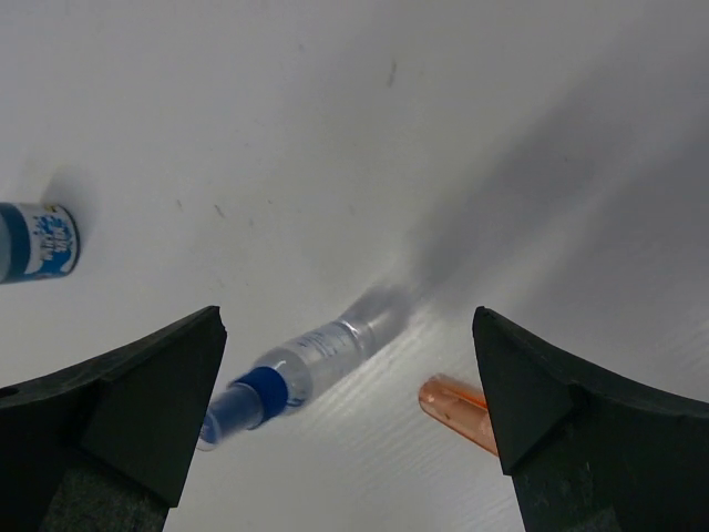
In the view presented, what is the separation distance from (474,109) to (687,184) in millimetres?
107

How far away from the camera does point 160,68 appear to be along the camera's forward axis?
315 millimetres

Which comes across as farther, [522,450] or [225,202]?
[225,202]

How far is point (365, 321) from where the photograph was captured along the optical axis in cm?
26.8

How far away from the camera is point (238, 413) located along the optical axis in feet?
0.54

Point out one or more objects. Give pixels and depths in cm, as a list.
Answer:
- blue cap (261, 392): 17.5 cm

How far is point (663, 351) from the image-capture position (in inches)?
8.21

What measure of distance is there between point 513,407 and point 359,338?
151mm

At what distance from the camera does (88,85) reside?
0.34 meters

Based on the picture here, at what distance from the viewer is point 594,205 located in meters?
0.21

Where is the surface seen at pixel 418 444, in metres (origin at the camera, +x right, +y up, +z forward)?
(0.032, -0.109, 0.260)

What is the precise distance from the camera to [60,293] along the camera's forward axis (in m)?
0.38

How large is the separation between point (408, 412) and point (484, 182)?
14.2cm

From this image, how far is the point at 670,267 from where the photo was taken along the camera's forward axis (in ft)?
0.67

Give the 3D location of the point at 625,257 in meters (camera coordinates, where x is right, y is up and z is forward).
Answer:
(0.128, 0.003, 0.211)

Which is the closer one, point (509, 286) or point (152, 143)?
point (509, 286)

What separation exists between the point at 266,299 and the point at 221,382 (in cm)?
7.6

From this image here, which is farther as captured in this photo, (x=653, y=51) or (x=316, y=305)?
(x=316, y=305)
